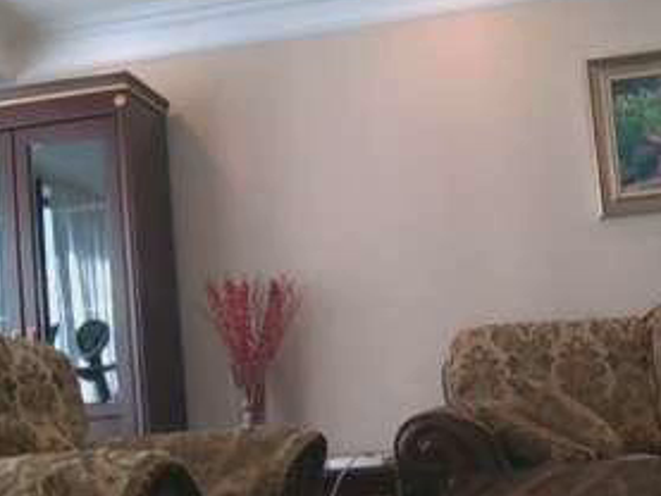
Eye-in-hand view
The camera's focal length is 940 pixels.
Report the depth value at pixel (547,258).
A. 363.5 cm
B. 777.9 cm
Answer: A
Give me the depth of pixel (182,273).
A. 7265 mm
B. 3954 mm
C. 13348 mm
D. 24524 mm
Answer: B
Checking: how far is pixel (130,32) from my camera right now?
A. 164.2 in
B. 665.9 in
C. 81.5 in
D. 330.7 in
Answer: A
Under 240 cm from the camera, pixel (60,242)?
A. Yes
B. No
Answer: B
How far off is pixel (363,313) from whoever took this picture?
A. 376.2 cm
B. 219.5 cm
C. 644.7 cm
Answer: A
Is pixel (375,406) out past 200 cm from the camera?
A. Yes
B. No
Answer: A
